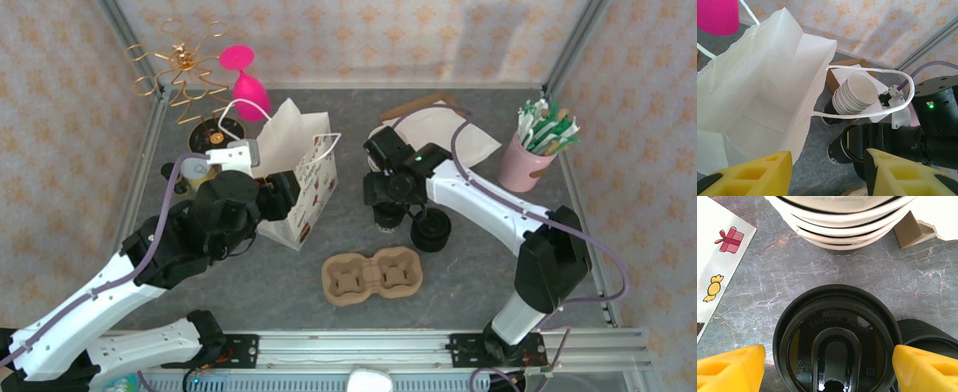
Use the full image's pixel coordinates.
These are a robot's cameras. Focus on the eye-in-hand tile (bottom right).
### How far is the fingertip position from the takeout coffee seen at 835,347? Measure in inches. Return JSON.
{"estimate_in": 0.2}

